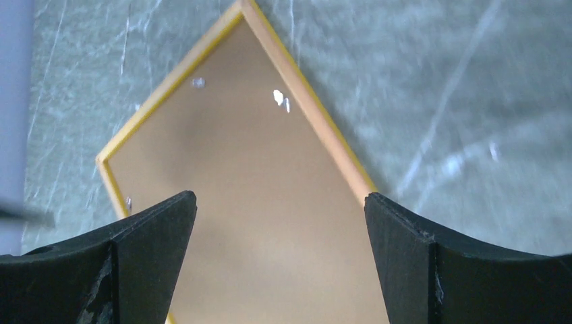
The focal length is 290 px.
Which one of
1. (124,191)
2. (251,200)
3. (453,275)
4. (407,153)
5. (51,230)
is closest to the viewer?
(453,275)

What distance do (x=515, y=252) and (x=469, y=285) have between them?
0.74 inches

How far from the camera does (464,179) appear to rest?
244mm

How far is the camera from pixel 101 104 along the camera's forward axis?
46.4 cm

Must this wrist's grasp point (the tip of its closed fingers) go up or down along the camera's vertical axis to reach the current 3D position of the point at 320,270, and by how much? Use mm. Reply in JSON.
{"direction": "down", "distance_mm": 96}

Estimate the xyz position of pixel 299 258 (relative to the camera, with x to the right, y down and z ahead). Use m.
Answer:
(0.009, 0.106, 0.315)

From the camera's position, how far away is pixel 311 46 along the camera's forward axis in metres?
0.301

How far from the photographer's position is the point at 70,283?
0.215 ft

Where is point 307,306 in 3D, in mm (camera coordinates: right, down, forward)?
(17, 156, 313)

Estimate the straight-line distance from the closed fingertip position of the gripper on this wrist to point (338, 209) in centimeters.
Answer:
15.5

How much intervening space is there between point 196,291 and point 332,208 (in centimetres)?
22.6

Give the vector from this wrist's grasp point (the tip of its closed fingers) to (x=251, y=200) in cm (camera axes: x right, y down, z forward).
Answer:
(-4.0, 2.8, 19.0)

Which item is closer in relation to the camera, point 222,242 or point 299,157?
point 299,157

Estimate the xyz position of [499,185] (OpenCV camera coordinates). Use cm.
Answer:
(16.7, 2.0, 23.3)

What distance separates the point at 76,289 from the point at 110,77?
0.477m

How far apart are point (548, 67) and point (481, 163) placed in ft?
0.273

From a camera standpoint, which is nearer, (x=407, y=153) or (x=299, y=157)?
(x=407, y=153)

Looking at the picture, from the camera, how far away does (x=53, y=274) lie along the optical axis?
61mm

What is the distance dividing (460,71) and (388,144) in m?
0.083

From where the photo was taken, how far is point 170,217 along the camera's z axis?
119mm

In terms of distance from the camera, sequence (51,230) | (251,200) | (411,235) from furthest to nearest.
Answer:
(51,230), (251,200), (411,235)

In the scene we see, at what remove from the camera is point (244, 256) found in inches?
13.69

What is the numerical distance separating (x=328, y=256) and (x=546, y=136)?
0.210m

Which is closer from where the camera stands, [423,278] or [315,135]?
[423,278]

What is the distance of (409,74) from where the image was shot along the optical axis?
26.1 centimetres

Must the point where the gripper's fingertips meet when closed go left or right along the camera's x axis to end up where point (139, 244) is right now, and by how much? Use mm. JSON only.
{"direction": "left", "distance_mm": 44}

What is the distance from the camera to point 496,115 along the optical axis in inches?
9.15
